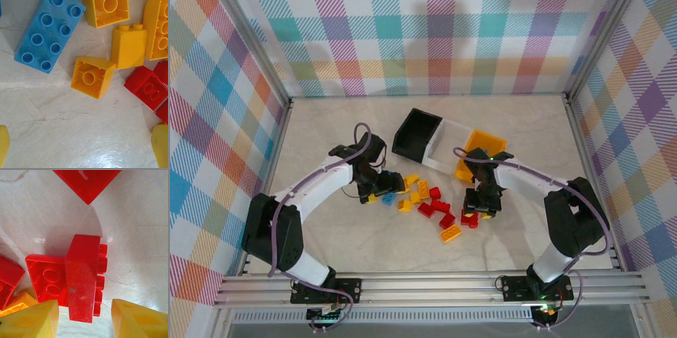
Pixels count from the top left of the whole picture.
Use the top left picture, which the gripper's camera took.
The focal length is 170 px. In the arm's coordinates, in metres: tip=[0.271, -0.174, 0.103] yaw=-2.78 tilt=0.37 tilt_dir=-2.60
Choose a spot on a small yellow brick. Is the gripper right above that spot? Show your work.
Small yellow brick: at (92, 76)
Spot straight below the gripper: (48, 74)
Error right in the picture ≈ 0.040 m
Error up in the picture ≈ -0.002 m
Picture right, in the arm's axes = (cos(yaw), sin(yaw)) = (cos(-2.78), sin(-2.78)) = (-0.935, -0.354)
Picture up, in the arm's axes = (-sin(yaw), cos(yaw)) = (0.354, -0.935)
Move = error right × picture right + error up × picture up = 0.040 × (-0.935, -0.354) + (-0.002) × (0.354, -0.935) = (-0.038, -0.012) m
Target = tip + move = (0.271, -0.174) + (-0.038, -0.012) = (0.233, -0.186) m
Length of the move = √((-0.038)² + (-0.012)²) = 0.040 m
Lined up (within 0.02 m)? 0.040 ≥ 0.02, so no
